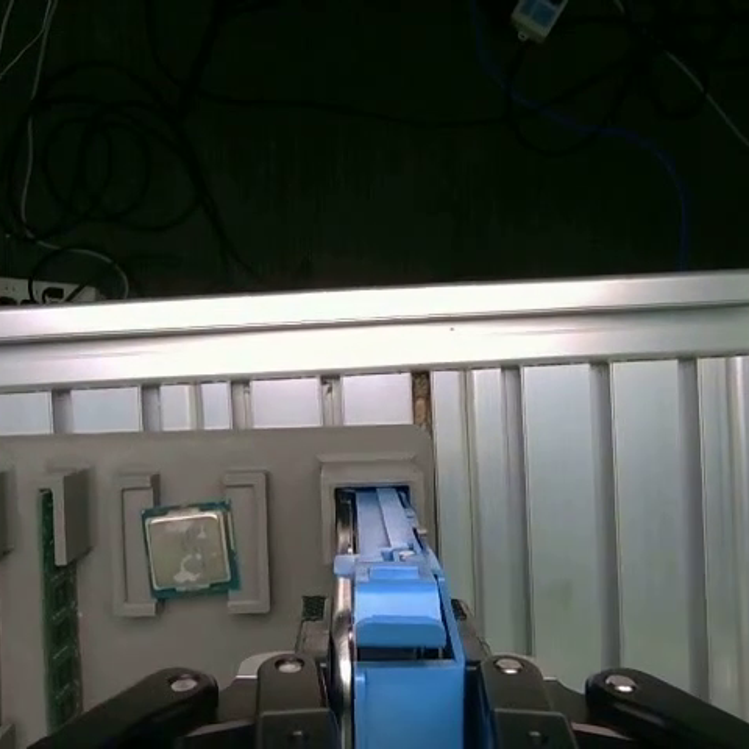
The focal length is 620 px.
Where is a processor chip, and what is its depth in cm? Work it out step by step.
Position in the image: (189, 539)
Edge pixels: (148, 554), (232, 544)
Apparent size = sqrt((232 - 148)**2 + (554 - 544)**2) = 85 px
True size ~ 3.5 cm
Distance = focal length * true size / apparent size = 620 * 3.5 / 85 = 25.5 cm
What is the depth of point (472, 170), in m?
1.109
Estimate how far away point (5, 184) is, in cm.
110.9
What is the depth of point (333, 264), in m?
1.107
